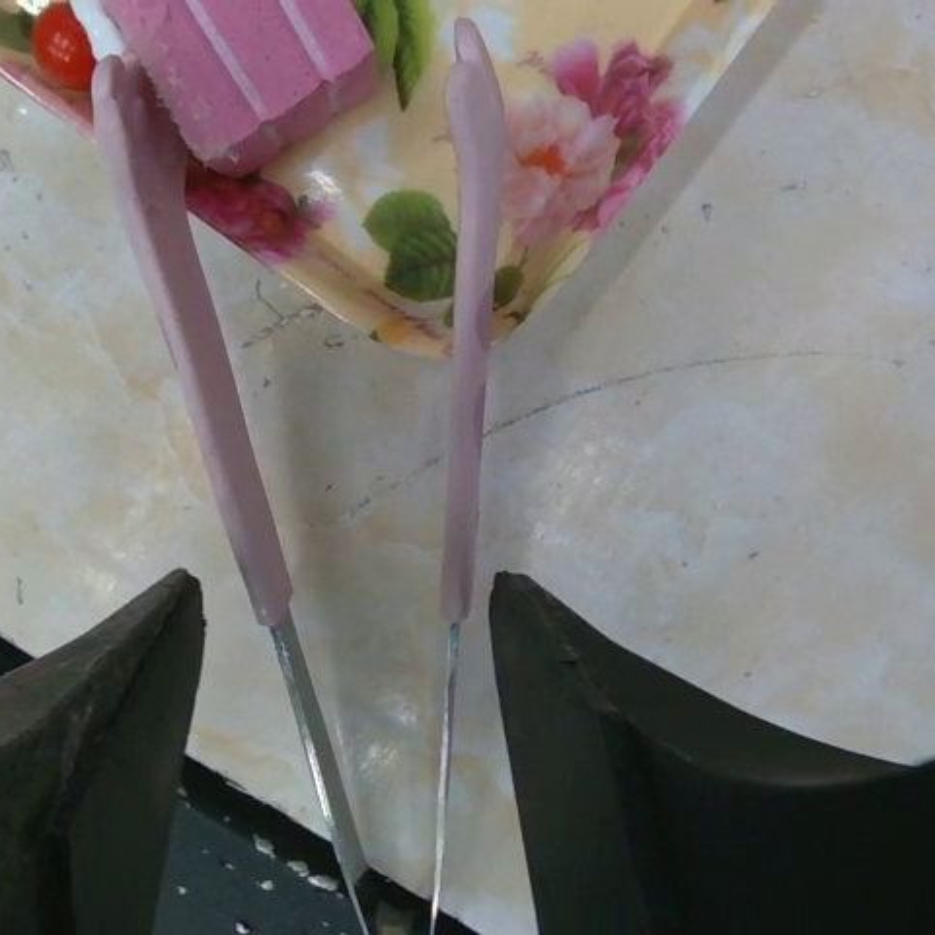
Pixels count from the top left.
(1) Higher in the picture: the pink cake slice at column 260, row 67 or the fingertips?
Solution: the pink cake slice at column 260, row 67
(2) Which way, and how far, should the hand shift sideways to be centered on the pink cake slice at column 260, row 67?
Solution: 1.4 centimetres left
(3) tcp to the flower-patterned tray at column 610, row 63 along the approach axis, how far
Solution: roughly 8.1 centimetres
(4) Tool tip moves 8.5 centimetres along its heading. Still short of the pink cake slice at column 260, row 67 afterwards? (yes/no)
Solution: no
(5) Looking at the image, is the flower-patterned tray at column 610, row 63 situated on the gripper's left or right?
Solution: right
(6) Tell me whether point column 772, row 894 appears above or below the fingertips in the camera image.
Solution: below
